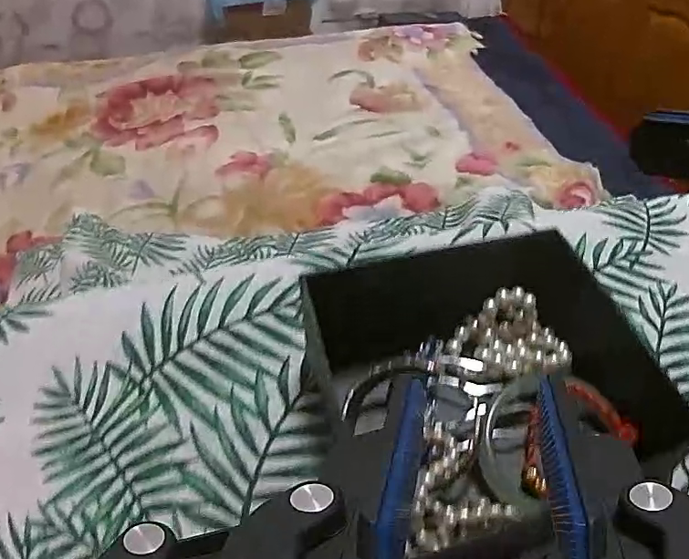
Which has the larger depth value, point <523, 255> or point <634, 75>? Point <634, 75>
Which is closest to the camera between the palm-leaf cloth at <72, 414> and point <112, 73>? The palm-leaf cloth at <72, 414>
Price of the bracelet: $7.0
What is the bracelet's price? The bracelet's price is $7.0.
The spot at <665, 32> is less than 90 cm from camera, true? Nope
Tell me whether the black open box at <610, 350> is closer to the camera than point <577, 448>. Nope
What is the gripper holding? The gripper doesn't appear to be holding anything, with its open jaws over a box of jewelry.
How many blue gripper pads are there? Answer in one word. Two
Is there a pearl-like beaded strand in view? Yes, there is a pearl-like beaded strand in view.
